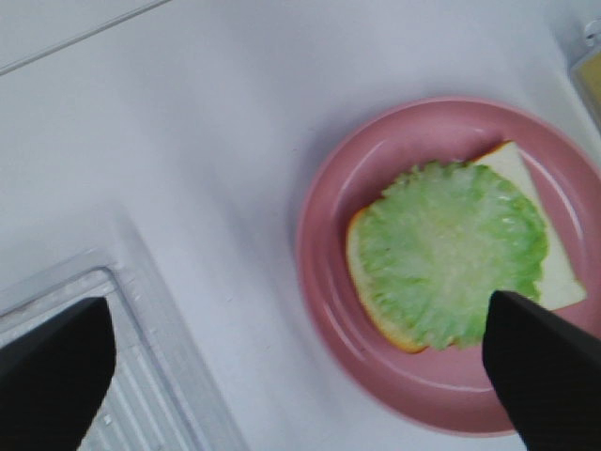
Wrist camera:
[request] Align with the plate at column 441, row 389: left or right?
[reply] The answer is right.
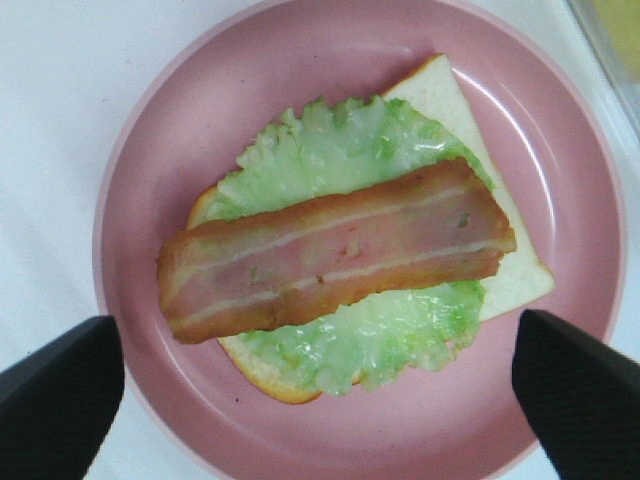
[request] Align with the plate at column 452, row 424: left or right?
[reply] The answer is right.
